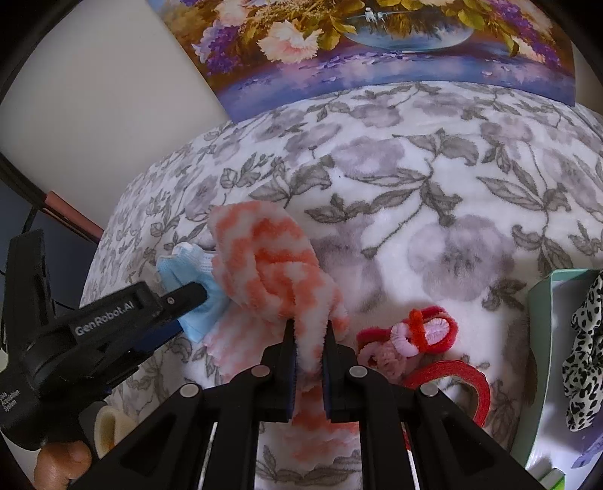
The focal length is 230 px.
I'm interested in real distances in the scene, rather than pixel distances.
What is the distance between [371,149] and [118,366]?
0.27 meters

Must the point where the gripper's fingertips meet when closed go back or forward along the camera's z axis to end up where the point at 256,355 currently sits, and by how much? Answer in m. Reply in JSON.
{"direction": "forward", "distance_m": 0.024}

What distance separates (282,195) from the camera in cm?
19.7

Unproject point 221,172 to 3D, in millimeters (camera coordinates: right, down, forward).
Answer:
(-110, -123, 273)

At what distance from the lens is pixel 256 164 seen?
0.808ft

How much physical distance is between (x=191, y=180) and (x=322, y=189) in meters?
0.23

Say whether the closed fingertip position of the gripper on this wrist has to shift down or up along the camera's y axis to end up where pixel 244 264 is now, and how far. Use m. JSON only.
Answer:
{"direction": "up", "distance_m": 0.037}

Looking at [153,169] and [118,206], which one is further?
[118,206]

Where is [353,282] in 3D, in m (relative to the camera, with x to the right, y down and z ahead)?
(0.031, 0.011, 0.146)

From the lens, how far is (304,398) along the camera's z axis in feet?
0.41

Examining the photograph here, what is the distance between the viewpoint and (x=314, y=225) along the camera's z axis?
176 mm

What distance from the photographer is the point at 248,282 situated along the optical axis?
0.396ft

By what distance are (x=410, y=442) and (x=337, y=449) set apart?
7.3cm

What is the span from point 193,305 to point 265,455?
4.74 inches

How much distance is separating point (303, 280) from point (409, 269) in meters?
0.07

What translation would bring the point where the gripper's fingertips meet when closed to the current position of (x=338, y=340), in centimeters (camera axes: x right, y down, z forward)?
(1.9, 0.8, 0.3)

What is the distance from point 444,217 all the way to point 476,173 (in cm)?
5.6

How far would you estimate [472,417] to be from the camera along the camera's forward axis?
7.6 cm

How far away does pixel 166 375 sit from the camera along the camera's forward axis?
181mm

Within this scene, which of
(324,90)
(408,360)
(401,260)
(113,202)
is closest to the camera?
(408,360)

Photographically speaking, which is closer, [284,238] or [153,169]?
[284,238]

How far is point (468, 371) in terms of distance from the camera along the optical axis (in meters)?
0.09

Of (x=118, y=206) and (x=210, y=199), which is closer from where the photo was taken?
(x=210, y=199)

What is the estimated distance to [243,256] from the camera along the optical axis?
4.85 inches

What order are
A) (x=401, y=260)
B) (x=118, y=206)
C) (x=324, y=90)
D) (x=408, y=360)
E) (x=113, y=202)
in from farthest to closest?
(x=113, y=202), (x=118, y=206), (x=324, y=90), (x=401, y=260), (x=408, y=360)

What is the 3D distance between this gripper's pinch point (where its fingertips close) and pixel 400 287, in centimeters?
6.1

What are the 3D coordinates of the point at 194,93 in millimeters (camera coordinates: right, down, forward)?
(-216, -335, 318)
